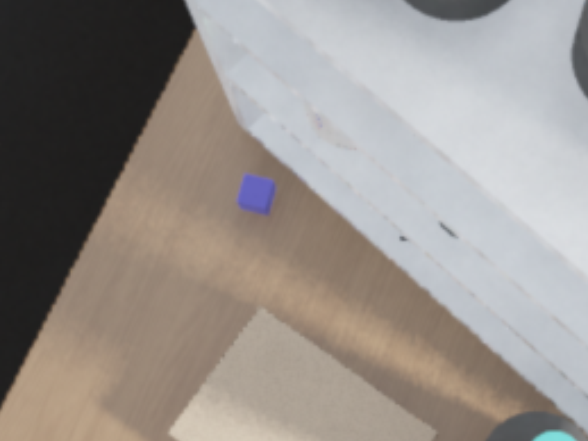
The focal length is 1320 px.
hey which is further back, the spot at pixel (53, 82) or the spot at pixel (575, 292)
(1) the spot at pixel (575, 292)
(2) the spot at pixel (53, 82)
(2) the spot at pixel (53, 82)
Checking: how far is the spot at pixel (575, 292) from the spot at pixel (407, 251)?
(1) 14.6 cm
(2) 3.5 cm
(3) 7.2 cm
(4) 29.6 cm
(4) 29.6 cm
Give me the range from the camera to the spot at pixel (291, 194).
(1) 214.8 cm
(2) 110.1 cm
(2) 110.1 cm
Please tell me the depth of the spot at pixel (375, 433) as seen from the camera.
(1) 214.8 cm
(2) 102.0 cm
(2) 102.0 cm
